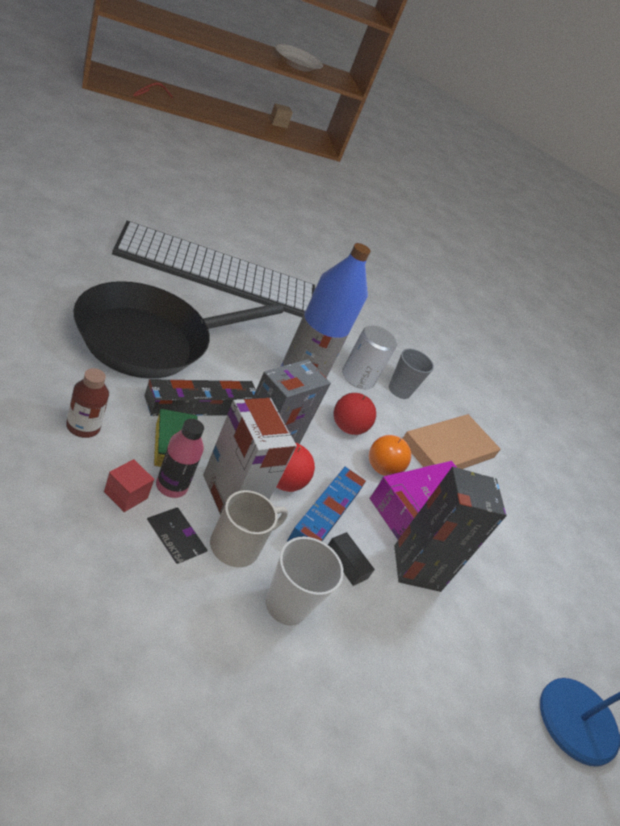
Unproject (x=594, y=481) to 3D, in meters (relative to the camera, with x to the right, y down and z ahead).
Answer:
(0.594, 0.144, 1.519)

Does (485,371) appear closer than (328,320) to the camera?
No

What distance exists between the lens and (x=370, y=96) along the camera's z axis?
2864mm

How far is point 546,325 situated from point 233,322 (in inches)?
38.70

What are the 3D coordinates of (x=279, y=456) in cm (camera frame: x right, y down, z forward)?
(-4.2, 6.0, 101.4)

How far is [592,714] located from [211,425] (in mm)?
725

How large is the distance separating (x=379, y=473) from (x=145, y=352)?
0.47 metres

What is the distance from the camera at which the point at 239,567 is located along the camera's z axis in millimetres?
1041

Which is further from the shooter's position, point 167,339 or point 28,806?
point 167,339

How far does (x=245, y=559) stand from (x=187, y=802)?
1.061 feet

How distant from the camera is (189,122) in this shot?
6.786 ft

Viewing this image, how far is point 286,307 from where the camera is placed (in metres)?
1.54

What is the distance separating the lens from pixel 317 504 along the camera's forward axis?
1.13 metres

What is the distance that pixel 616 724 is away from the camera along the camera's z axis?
3.483ft

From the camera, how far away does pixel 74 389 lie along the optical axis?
1.06 metres

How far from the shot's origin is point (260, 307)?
140.9 cm

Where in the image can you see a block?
[128,485]

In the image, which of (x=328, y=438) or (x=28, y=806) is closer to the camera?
(x=28, y=806)
